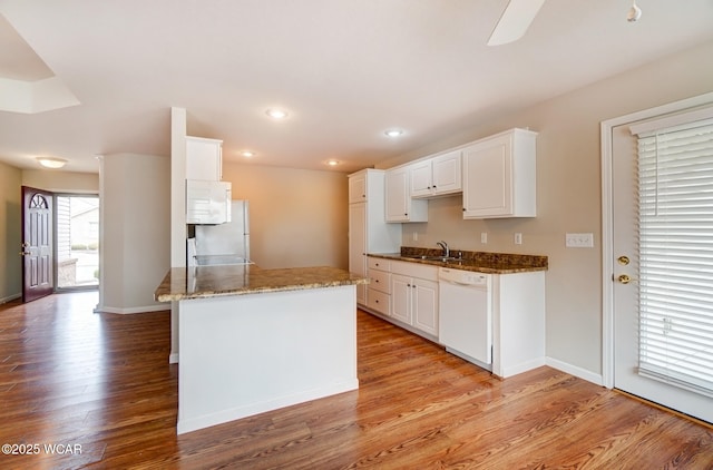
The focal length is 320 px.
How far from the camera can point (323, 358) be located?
7.73ft

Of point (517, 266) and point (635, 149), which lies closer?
point (635, 149)

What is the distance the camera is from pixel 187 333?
195 cm

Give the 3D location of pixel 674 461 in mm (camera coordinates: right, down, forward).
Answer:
(1675, 1194, 1685)

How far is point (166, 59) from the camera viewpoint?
2.11 m

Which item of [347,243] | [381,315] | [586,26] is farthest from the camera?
[347,243]

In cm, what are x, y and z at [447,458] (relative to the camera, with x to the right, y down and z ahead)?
(49, 120, 171)

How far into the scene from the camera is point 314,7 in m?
1.63

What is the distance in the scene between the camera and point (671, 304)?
2.13m

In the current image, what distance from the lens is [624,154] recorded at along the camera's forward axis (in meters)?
2.35

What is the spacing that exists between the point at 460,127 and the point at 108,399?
3.96 meters

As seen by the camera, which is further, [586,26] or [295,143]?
[295,143]

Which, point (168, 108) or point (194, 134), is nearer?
point (168, 108)

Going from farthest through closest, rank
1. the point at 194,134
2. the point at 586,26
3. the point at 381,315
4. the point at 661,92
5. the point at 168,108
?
1. the point at 381,315
2. the point at 194,134
3. the point at 168,108
4. the point at 661,92
5. the point at 586,26

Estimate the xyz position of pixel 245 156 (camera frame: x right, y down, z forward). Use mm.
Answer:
(-1670, -1183, 4820)

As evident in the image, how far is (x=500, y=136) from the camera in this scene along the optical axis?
9.50ft

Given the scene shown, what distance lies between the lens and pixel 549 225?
283cm

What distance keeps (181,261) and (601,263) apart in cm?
352

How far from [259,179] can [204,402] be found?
4.05 meters

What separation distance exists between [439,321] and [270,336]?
178cm

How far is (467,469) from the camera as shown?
163cm

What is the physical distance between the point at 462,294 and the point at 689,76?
7.03 feet

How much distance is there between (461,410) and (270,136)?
3.39m
